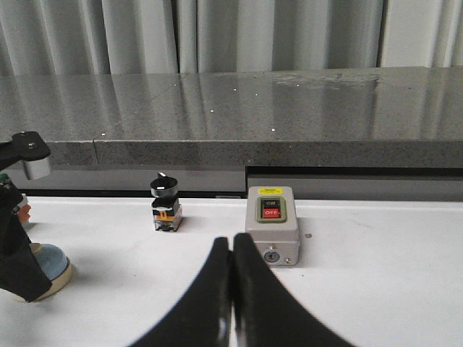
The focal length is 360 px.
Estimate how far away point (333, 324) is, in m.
0.324
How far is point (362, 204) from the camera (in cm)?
51.1
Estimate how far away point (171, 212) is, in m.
0.455
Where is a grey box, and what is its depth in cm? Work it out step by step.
Location: (273, 233)
Endpoints: (245, 226), (298, 226)
Apparent size = 298 − 245 = 53 px
True size ≈ 5.6 cm
Distance from the camera = focal length × true size / apparent size = 360 × 5.6 / 53 = 38.0 cm
